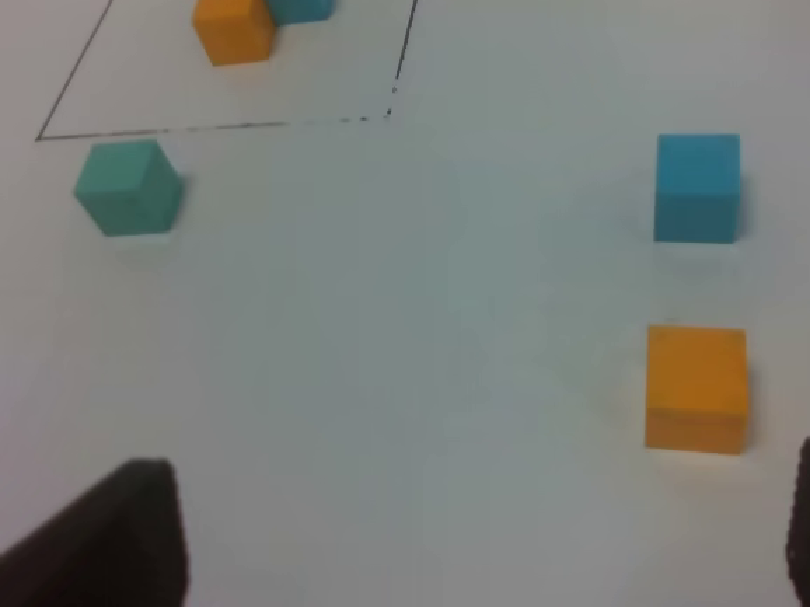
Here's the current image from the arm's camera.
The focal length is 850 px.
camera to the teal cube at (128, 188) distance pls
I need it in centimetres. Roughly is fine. 47 cm
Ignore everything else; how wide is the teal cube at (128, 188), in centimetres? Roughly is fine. 6 cm
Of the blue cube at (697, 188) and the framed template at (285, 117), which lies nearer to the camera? The blue cube
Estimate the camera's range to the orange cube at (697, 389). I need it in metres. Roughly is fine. 0.35 m
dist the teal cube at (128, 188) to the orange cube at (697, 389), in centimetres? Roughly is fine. 32 cm
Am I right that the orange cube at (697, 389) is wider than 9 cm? Nope
